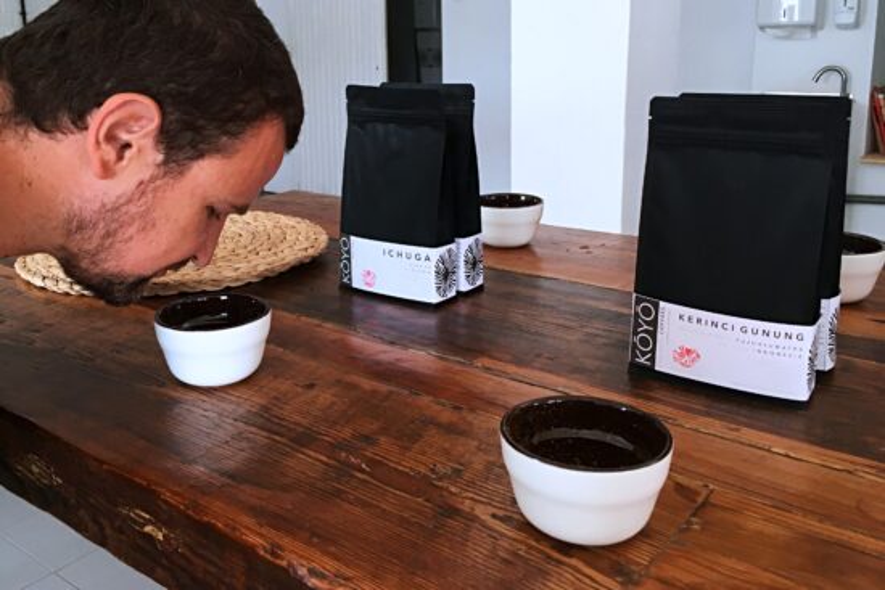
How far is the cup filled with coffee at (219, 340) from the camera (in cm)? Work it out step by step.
Endpoints: (153, 327), (270, 327)
True span ≈ 11.4 cm
Apparent span = 270 - 153 = 117 px
Focal length ≈ 820 px
Depth = focal length × true span / apparent span = 820 × 11.4 / 117 = 79.9 cm
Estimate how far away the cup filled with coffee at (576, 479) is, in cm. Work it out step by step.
Endpoints: (501, 454), (673, 454)
True span ≈ 11.4 cm
Apparent span = 673 - 501 = 172 px
Depth = focal length × true span / apparent span = 820 × 11.4 / 172 = 54.3 cm
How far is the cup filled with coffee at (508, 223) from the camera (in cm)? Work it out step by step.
Endpoints: (480, 213), (542, 213)
True span ≈ 9.8 cm
Apparent span = 542 - 480 = 62 px
Depth = focal length × true span / apparent span = 820 × 9.8 / 62 = 129.6 cm
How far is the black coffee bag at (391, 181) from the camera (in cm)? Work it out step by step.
Endpoints: (398, 84), (398, 298)
True span ≈ 27.1 cm
Apparent span = 298 - 84 = 214 px
Depth = focal length × true span / apparent span = 820 × 27.1 / 214 = 103.8 cm
